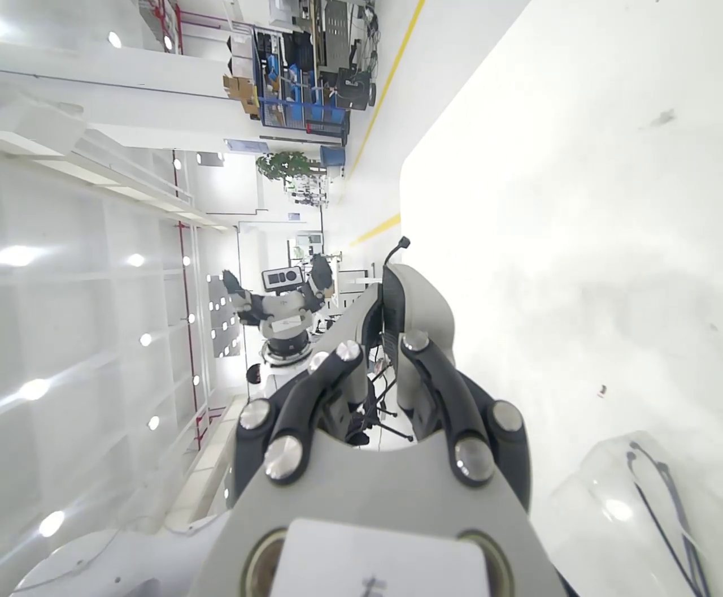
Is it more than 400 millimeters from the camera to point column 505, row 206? no
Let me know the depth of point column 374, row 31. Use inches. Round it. 118
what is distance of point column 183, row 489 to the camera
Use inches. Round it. 204
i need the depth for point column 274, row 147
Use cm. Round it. 492
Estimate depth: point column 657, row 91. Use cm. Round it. 17
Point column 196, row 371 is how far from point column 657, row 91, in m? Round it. 7.81
